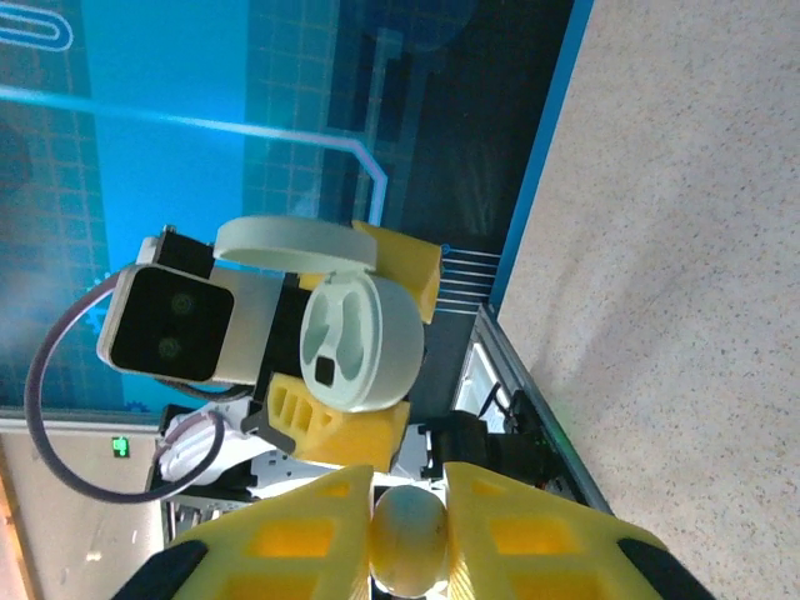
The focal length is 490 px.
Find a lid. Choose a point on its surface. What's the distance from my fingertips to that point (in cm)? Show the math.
Where the fingertips would meet: pixel (409, 486), depth: about 9.3 cm
Lid: pixel (293, 244), depth: about 11.6 cm
Ahead = object depth - fingertip depth = 11.6 - 9.3 = 2.3 cm
Right of the fingertips: about -2.7 cm
Down from the fingertips: about -4.9 cm
Distance = sqrt(ahead^2 + right^2 + down^2) = sqrt(2.3^2 + (-2.7)^2 + (-4.9)^2) = 6.0 cm
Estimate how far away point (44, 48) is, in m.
0.591
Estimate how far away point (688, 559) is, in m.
0.368
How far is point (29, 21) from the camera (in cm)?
57.7
